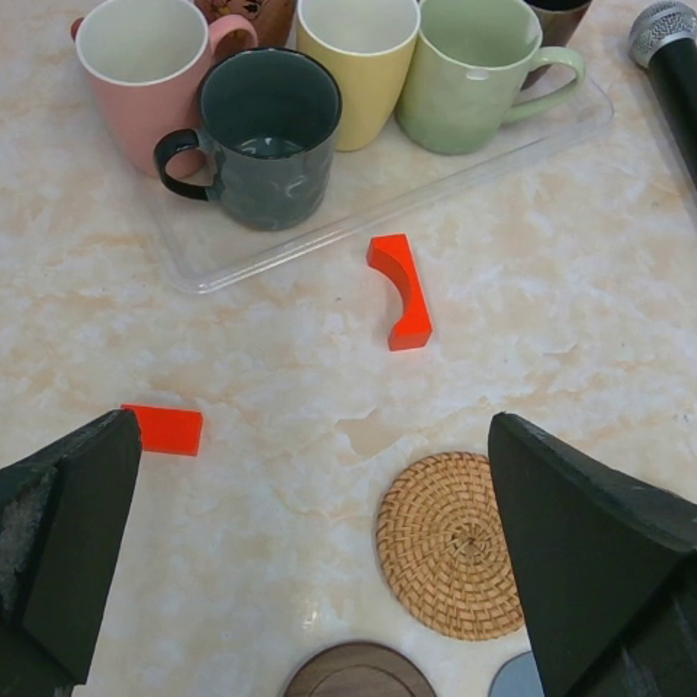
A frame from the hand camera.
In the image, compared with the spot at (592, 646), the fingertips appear higher.
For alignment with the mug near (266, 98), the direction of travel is left.
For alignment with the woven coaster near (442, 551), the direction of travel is right.
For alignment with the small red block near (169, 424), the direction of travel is left.
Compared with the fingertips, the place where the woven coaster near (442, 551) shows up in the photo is lower.
